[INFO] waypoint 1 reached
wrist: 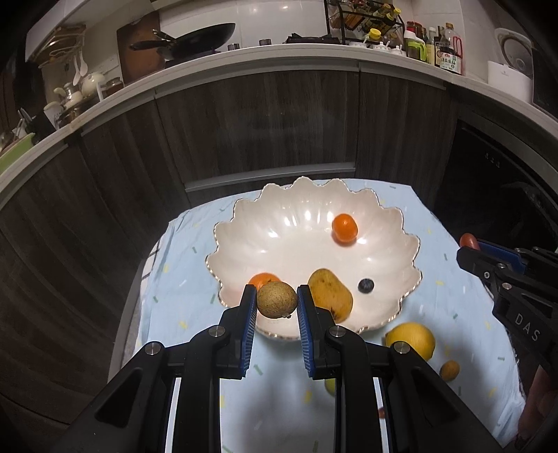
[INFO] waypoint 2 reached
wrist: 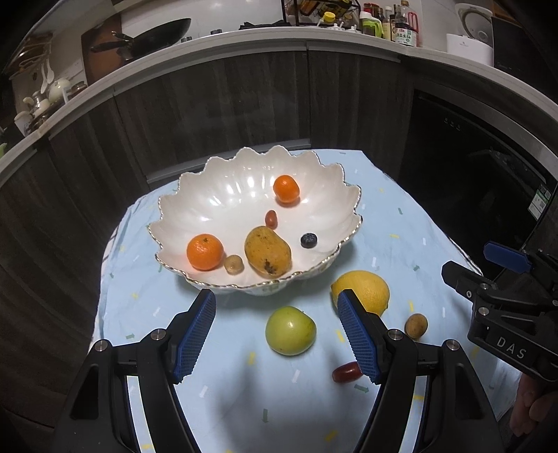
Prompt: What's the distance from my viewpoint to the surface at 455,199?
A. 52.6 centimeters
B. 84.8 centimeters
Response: A

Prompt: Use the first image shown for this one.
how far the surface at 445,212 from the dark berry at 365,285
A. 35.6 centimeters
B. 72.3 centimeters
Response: B

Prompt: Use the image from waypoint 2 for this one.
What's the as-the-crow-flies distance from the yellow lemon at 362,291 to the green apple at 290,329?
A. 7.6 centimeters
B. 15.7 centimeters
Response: A

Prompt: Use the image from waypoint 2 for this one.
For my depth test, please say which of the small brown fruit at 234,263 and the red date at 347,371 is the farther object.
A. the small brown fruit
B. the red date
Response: A

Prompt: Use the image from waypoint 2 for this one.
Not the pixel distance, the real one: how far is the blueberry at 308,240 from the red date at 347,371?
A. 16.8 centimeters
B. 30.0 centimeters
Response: A

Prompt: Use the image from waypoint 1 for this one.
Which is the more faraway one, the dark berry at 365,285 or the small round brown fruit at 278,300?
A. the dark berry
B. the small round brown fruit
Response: A

